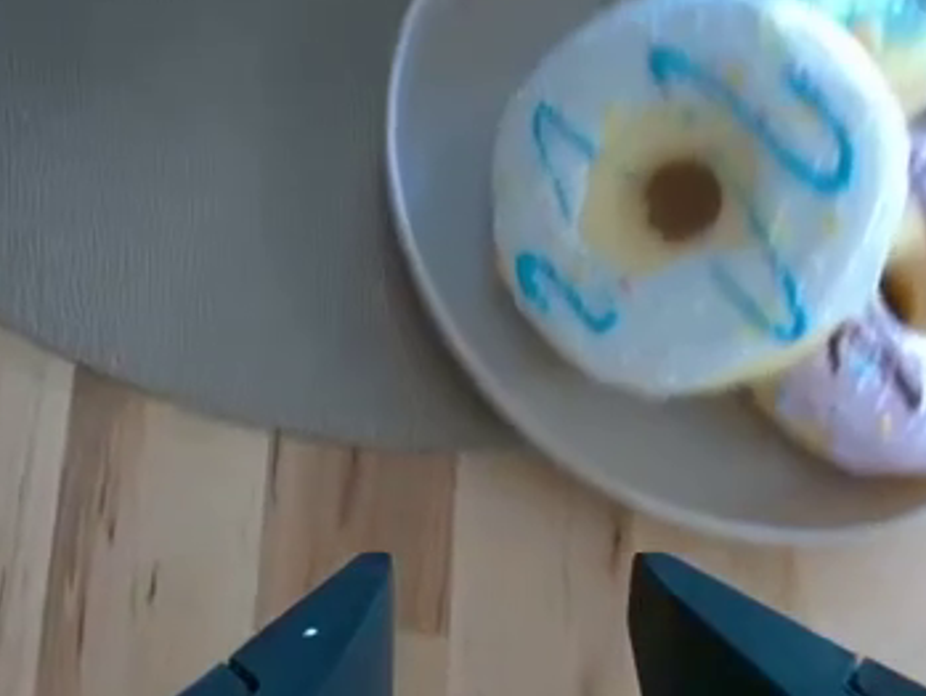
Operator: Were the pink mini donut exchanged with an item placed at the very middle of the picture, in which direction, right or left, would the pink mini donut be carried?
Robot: left
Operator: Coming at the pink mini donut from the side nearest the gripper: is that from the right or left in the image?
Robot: left
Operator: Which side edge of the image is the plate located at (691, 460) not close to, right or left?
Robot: left
